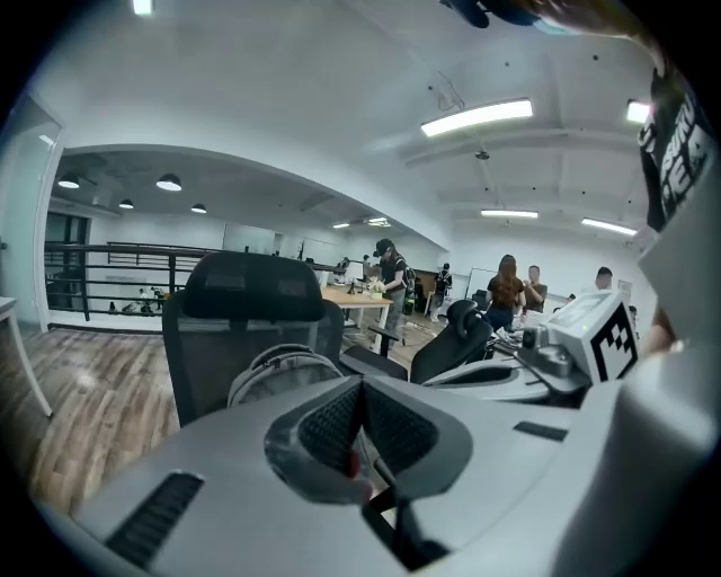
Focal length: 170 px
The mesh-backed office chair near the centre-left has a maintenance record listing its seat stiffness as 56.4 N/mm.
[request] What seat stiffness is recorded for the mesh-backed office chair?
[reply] 56.4 N/mm
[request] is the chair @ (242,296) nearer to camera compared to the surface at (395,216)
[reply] yes
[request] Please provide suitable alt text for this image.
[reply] A fisheye view past a gripper shows office chairs and several people in a bright, open workspace.
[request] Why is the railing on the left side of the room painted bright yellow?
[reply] The railing is dark, not yellow.
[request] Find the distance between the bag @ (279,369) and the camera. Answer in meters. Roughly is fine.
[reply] 0.3 m
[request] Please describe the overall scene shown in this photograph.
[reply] The photograph shows a bright indoor workspace with white walls, ceiling lights and wood-look flooring, seen through a wide-angle lens. Dark gripper jaws occupy the foreground, with office chairs just beyond them. Several people stand in the background, and a dark railing runs along the left side.
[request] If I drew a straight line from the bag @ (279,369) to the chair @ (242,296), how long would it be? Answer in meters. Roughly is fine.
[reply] 0.2 m
